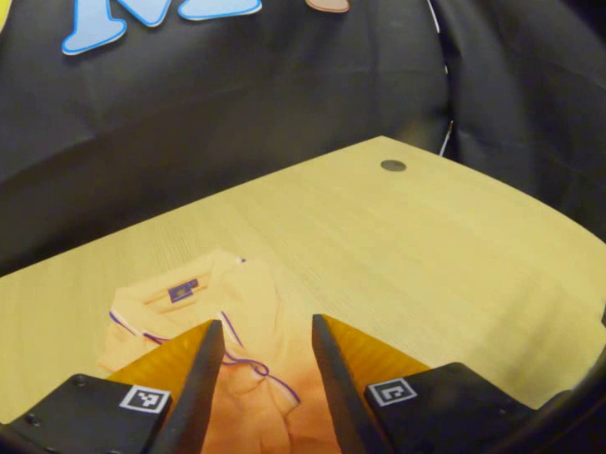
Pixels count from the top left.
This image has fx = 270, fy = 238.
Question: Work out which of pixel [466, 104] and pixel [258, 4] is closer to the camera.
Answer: pixel [258, 4]

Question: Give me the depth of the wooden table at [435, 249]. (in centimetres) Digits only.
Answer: 33.2

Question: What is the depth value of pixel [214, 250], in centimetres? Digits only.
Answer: 36.1

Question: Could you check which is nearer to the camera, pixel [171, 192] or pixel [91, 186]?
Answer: pixel [91, 186]

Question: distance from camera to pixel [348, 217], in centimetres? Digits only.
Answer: 41.4

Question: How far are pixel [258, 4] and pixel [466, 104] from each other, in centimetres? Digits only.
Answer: 63.1

